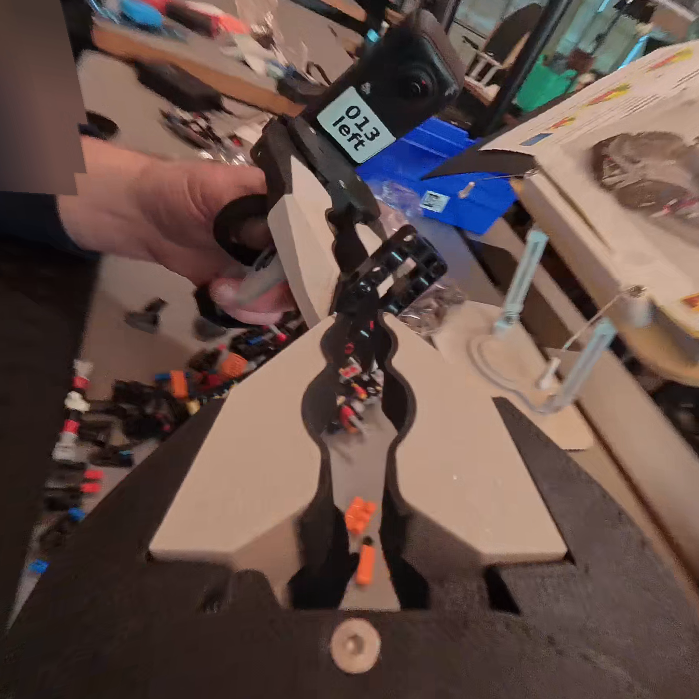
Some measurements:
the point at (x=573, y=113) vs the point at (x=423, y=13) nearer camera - The point at (x=423, y=13).
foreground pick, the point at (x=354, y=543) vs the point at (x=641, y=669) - The point at (x=641, y=669).
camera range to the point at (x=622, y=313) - 0.30 meters.
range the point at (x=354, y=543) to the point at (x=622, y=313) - 0.25 meters.
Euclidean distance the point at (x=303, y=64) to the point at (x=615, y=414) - 0.84 meters.
